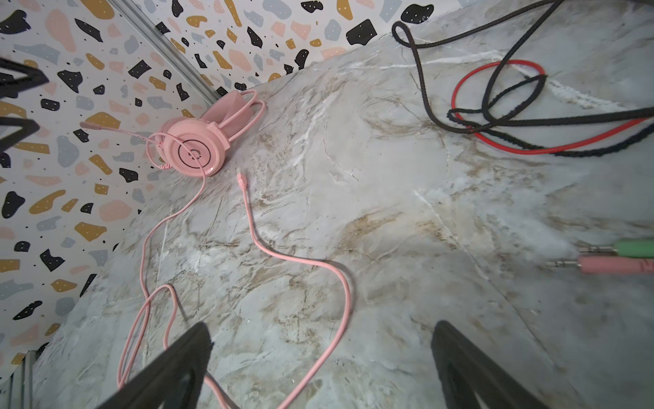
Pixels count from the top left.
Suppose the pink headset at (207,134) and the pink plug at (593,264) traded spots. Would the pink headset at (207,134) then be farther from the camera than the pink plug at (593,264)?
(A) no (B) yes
(A) no
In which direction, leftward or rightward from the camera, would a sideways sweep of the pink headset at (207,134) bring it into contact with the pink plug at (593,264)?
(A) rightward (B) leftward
(A) rightward
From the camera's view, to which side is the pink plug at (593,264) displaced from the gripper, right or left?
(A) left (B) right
(B) right
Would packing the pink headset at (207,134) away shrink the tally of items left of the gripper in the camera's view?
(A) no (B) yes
(B) yes
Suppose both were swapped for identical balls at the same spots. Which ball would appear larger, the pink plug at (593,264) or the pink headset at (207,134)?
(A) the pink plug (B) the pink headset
(A) the pink plug
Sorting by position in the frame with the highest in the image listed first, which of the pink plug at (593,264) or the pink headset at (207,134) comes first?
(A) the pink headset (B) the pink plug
(A) the pink headset
